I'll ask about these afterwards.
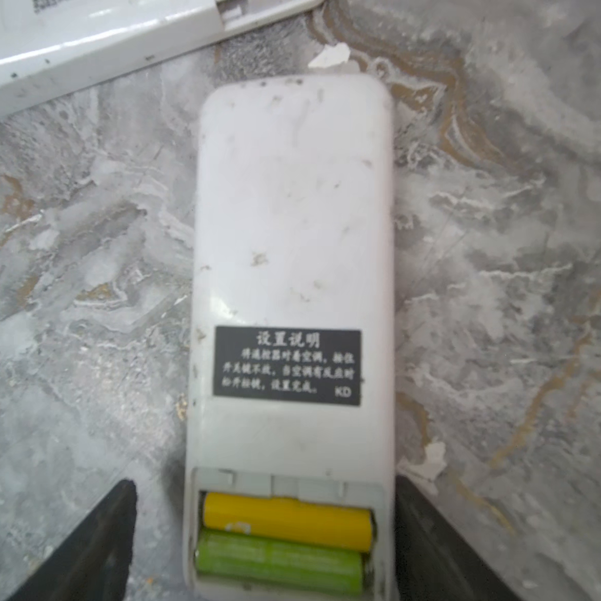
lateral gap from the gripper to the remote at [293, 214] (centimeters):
right: 1.0
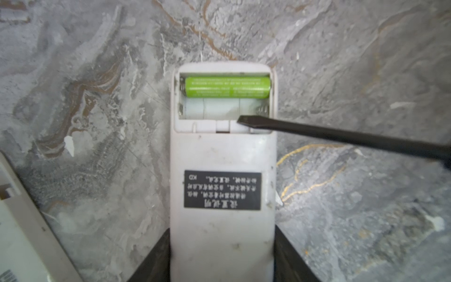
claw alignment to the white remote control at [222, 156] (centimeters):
right: 0.2 and up: 4.9
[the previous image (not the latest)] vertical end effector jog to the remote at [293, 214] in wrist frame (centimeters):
up: 6.6
